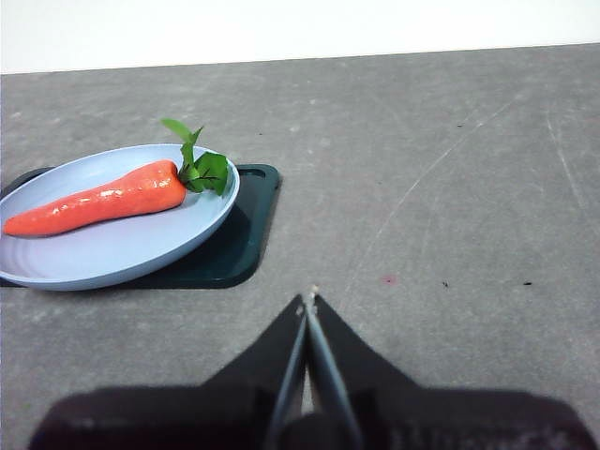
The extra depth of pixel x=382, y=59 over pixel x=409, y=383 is 23.4 inches.
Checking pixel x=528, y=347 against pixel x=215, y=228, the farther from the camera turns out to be pixel x=215, y=228.
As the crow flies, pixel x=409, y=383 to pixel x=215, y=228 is 9.6 inches.
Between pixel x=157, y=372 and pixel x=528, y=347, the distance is 8.3 inches.
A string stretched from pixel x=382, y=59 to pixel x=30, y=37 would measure 23.6 inches.
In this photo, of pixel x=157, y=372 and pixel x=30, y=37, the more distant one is pixel x=30, y=37.
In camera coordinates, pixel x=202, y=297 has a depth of 11.4 inches.
